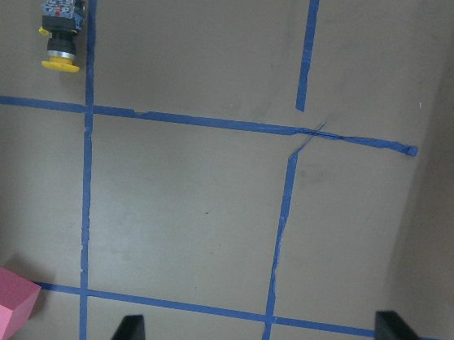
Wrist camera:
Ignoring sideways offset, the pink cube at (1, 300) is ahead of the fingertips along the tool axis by 27.3cm.
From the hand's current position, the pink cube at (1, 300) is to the left.
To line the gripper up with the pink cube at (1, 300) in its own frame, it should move 28.5cm left and 10.7cm down.
